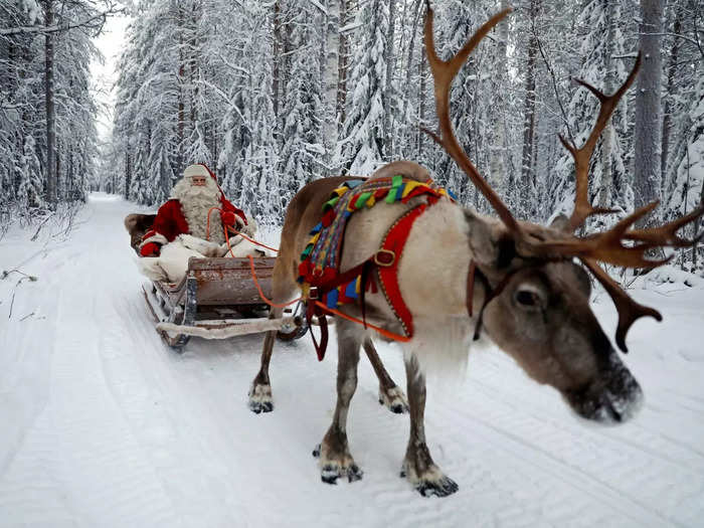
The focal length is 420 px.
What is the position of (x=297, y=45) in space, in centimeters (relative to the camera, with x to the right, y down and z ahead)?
(-209, -833, 1608)

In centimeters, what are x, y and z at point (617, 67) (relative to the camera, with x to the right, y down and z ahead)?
(762, -564, 1212)

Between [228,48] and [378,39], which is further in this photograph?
[228,48]

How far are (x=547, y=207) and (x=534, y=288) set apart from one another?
64.7 ft

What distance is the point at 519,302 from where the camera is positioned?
1757 mm

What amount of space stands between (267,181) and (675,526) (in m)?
14.8

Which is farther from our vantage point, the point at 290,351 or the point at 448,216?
the point at 290,351

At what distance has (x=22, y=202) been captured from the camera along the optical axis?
14969mm

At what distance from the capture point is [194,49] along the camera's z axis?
17.9 metres

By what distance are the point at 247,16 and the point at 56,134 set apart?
12022 millimetres

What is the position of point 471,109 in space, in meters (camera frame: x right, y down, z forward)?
(3.46, -4.50, 12.25)

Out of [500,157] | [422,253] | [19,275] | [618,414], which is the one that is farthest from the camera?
[500,157]

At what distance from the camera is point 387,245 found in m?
2.25

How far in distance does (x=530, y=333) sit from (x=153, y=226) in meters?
5.14

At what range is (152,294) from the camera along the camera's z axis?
6113 millimetres

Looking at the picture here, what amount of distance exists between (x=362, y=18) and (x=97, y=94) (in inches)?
718

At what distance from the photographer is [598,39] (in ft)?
39.9

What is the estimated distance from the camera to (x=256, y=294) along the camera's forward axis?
474 centimetres

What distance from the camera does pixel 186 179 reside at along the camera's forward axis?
5.84 m

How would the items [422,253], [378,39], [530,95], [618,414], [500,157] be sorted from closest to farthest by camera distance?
1. [618,414]
2. [422,253]
3. [378,39]
4. [500,157]
5. [530,95]

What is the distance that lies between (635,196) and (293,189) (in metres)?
12.0

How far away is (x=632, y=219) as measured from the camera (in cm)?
149
